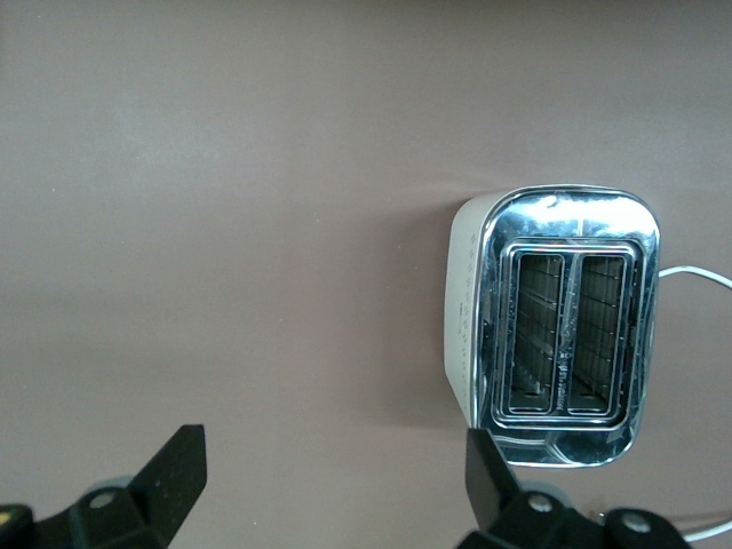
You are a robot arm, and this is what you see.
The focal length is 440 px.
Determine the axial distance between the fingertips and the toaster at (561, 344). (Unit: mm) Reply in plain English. Ignoring sideways offset, the toaster at (561, 344) is ahead of the fingertips along the gripper's axis by 219 mm.
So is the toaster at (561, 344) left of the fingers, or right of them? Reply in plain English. The side of the gripper that the toaster at (561, 344) is on is the right.
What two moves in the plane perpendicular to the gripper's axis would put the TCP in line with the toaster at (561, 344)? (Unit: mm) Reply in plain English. To line the gripper up with the toaster at (561, 344) in its own frame, it should move 181 mm to the right and 26 mm down.
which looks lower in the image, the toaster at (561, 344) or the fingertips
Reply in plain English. The fingertips are lower in the image.
